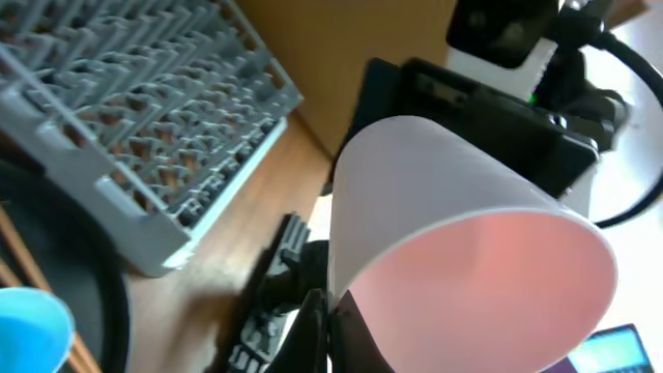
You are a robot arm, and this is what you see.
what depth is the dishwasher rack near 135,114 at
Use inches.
The camera is 19.0 in from the dishwasher rack near 135,114.

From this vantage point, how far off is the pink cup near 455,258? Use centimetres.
14.1 cm, roughly.

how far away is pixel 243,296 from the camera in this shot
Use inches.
Close to 20.7 in.

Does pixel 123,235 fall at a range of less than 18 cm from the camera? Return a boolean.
false

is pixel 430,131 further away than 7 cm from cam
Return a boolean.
true

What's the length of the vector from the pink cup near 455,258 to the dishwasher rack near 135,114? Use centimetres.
~49.7 cm

